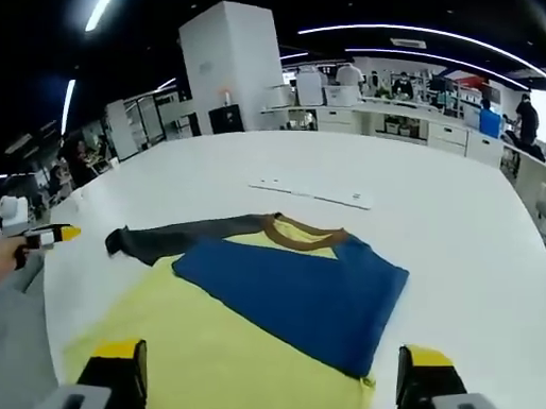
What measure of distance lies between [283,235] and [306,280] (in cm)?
10.3

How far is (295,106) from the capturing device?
2.435 metres

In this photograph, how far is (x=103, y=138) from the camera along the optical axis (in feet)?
15.449

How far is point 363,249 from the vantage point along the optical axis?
0.299 m

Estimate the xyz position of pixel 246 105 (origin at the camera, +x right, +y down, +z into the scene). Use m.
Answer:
(-0.319, -1.278, 2.670)

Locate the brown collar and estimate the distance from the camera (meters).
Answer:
(300, 234), 0.350 meters

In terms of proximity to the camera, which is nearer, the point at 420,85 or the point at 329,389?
the point at 329,389

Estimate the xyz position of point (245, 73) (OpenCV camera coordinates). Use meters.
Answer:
(-0.332, -1.720, 2.553)

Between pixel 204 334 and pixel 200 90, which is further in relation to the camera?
pixel 200 90

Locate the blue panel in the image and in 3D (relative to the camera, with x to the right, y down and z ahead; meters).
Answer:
[305, 293], at (0.039, 0.103, 0.245)

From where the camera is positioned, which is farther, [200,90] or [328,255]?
[200,90]

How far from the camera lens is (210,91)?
9.054 ft

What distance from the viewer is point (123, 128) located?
16.853ft

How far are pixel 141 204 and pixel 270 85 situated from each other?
9.567ft

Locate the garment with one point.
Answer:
[226,384]

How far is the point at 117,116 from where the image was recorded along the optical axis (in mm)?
4906

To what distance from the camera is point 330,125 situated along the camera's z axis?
2235mm

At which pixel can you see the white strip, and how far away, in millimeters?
[312, 193], 472 millimeters

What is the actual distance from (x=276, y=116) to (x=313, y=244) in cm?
300.0

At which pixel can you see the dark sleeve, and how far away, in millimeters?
[177, 237], 383 millimeters

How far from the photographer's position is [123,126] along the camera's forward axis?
5.136m

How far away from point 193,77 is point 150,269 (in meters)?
3.297
